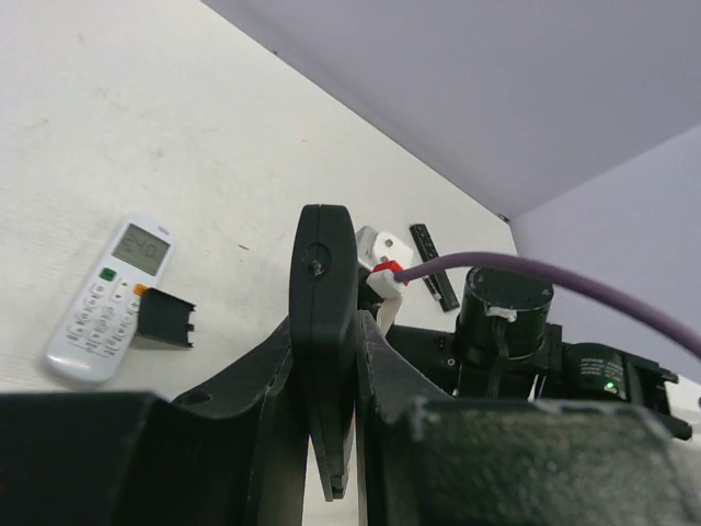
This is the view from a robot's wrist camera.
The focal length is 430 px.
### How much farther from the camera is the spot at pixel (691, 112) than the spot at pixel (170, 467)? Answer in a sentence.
That's about 740 mm.

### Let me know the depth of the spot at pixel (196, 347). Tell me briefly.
373 mm from the camera.

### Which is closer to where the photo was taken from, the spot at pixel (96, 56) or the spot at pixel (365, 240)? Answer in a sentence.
Pretty sure it's the spot at pixel (365, 240).

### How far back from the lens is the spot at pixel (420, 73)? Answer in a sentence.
Its depth is about 728 mm.

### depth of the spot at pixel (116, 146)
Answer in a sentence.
Its depth is about 399 mm.

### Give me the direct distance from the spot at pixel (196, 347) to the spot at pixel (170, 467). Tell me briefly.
Looks like 351 mm.

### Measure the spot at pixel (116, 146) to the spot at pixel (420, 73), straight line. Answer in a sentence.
They're about 519 mm apart.

